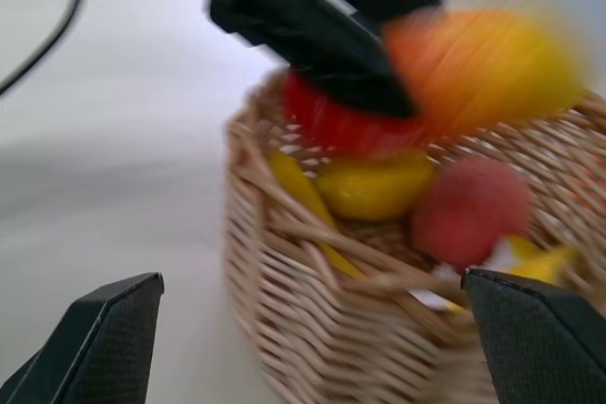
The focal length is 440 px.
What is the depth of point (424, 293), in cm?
12.5
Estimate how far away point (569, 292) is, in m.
0.077
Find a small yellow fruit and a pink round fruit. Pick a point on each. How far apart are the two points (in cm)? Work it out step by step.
Small yellow fruit: pixel (374, 185), depth ≈ 24.9 cm
Pink round fruit: pixel (468, 209), depth ≈ 23.0 cm
Difference in the image plane ≈ 4.8 cm
Depth difference = 24.9 - 23.0 = 1.9 cm
Distance = √(difference in the image plane² + depth difference²) = √(4.8² + 1.9²) = 5.2 cm
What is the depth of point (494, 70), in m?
0.149
